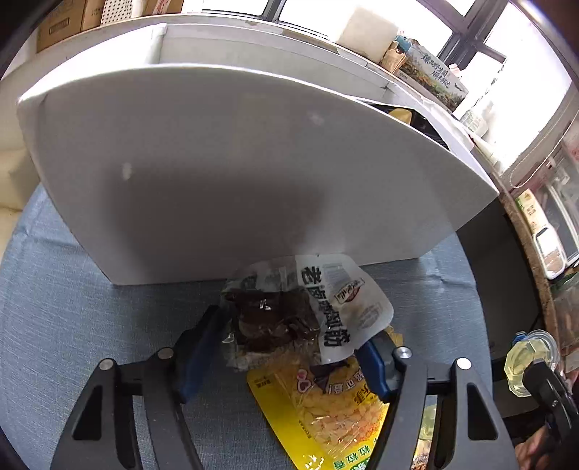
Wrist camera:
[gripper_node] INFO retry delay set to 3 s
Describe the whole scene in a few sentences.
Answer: A black gripper reaches in from the bottom of the view, near a clear packet with dark contents and a white label, with a yellow packet beneath it. Behind them a large white box stands on a blue cloth. Windows and assorted items are in the background.
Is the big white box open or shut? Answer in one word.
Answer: Open
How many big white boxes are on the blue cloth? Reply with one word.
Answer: One
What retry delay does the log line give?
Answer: 3 s
Give the depth of the point at (237, 220) relative to the camera.
Answer: I'd say 8.4 cm.
Looking at this photo, what's the depth of the white box near (216, 173)?
Answer: About 6.1 cm from the camera.
